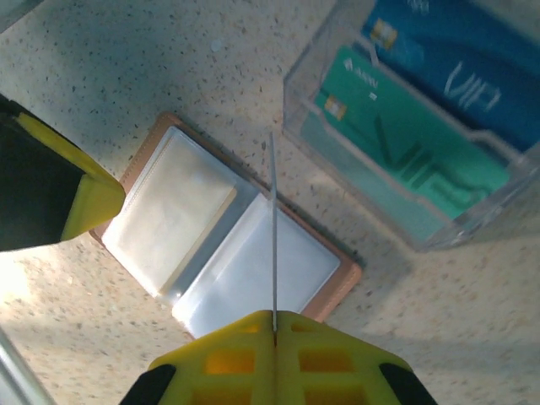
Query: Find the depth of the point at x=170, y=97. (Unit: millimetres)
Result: 218 millimetres
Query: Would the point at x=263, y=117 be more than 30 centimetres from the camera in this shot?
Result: no
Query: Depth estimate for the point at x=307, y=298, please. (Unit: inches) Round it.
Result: 7 inches
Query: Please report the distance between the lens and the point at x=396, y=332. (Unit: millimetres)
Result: 180 millimetres
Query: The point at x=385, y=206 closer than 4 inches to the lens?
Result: no
